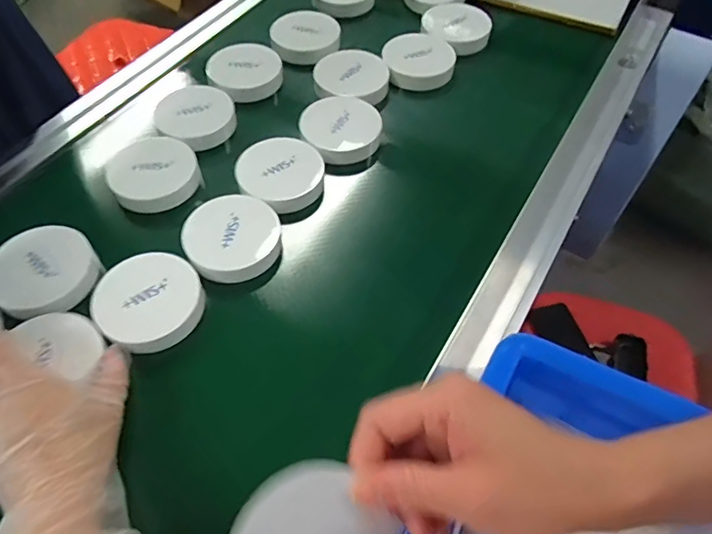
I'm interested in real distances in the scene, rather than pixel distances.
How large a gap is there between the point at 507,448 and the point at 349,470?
6.9 centimetres

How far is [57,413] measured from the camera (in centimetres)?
29.1

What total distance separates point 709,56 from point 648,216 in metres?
0.841

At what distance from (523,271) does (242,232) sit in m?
0.225

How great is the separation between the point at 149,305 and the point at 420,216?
9.05 inches

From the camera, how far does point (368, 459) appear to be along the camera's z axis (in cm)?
22.5

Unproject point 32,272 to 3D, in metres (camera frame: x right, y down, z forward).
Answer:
(-0.248, 0.004, 0.382)

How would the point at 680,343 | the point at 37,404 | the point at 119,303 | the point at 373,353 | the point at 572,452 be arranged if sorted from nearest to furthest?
the point at 572,452 < the point at 37,404 < the point at 119,303 < the point at 373,353 < the point at 680,343

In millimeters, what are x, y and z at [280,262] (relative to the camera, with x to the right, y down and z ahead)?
(-62, -4, 412)

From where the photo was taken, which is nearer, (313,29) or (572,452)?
(572,452)

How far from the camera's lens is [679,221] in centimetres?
132.8

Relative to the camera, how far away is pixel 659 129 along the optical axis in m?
0.618

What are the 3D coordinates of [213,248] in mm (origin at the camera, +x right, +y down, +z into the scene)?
(-114, -15, 401)

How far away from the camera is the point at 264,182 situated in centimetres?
44.3

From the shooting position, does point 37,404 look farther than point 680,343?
No

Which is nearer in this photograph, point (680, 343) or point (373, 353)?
point (373, 353)

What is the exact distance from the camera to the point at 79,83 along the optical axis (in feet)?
3.431

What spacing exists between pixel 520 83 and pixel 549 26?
11.6cm

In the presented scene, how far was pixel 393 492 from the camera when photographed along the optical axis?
219mm

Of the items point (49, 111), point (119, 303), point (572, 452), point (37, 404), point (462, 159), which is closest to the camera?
point (572, 452)

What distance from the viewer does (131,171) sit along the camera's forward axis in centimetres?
44.4

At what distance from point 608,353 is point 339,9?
0.730 metres

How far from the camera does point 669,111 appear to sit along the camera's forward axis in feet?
1.985
